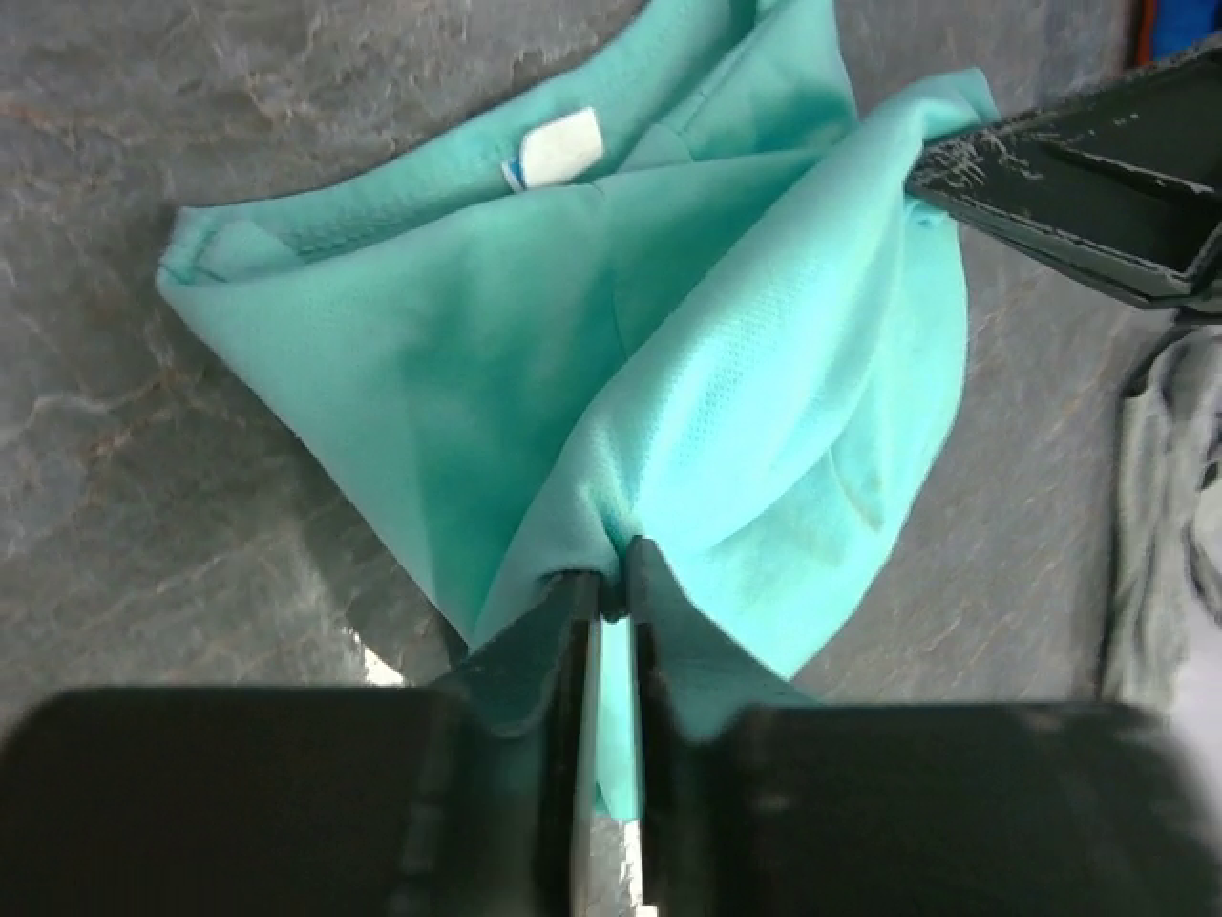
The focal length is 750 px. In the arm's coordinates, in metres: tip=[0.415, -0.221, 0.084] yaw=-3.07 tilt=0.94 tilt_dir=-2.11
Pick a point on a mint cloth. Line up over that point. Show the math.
Mint cloth: at (726, 363)
Spot straight below the gripper: (496, 513)
Gap right in the image ≈ 0.031 m
Gap up in the image ≈ 0.037 m
Image right, in the arm's axes = (cos(yaw), sin(yaw)) = (cos(-3.07), sin(-3.07)) = (-0.997, -0.072)
Image up, in the arm's axes = (-sin(yaw), cos(yaw)) = (0.072, -0.997)
Move = gap right · image right + gap up · image up = 0.031 · (-0.997, -0.072) + 0.037 · (0.072, -0.997) = (-0.028, -0.039) m
New position = tip + move = (0.415, -0.221) + (-0.028, -0.039) = (0.387, -0.260) m
Distance to move = √((-0.028)² + (-0.039)²) = 0.048 m
Lined up before the move (within 0.02 m)? 0.048 ≥ 0.02, so no
